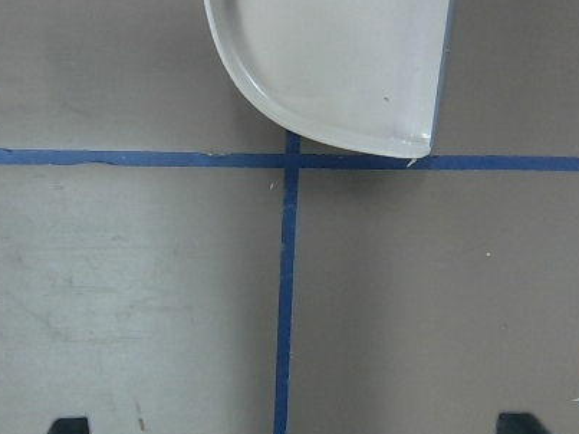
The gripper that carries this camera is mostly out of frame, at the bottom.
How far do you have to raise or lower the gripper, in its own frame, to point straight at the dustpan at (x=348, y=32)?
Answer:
0.125 m up
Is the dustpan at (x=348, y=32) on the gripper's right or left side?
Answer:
right
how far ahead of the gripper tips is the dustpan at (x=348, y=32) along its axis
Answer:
0.314 m
